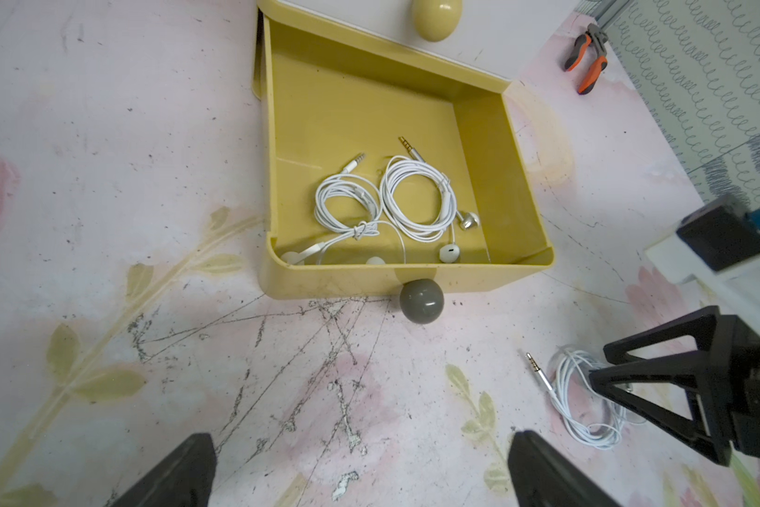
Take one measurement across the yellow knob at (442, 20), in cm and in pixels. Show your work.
True size: about 2.6 cm
Opposite edges: (413, 20), (459, 20)
Size in the image = 459 - 413 = 46 px
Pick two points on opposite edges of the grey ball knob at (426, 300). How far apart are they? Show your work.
True size: about 2.8 cm
Opposite edges: (400, 306), (443, 297)
Size in the image = sqrt((443 - 400)^2 + (306 - 297)^2) = 44 px
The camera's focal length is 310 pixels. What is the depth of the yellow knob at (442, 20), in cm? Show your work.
Depth = focal length * true size / size in the image = 310 * 2.6 / 46 = 17.5 cm
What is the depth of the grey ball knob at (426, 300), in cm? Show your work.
Depth = focal length * true size / size in the image = 310 * 2.8 / 44 = 19.7 cm
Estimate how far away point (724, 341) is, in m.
0.201
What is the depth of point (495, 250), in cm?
27.5
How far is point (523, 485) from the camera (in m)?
0.089
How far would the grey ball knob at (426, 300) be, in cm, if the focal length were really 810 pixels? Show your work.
Depth = focal length * true size / size in the image = 810 * 2.8 / 44 = 51.5 cm
